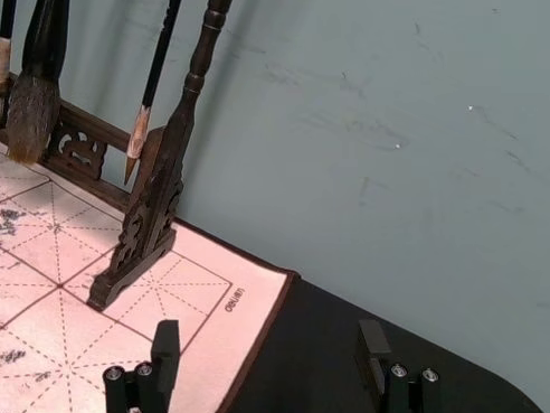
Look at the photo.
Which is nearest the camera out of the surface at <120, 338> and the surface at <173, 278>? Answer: The surface at <120, 338>.
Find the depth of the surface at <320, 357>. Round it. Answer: 34 centimeters.
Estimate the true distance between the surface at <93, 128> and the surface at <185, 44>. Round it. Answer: 13 centimeters.
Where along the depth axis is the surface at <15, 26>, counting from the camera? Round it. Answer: 42 centimeters.
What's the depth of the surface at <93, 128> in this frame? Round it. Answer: 31 centimeters.
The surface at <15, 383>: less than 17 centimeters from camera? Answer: Nope.
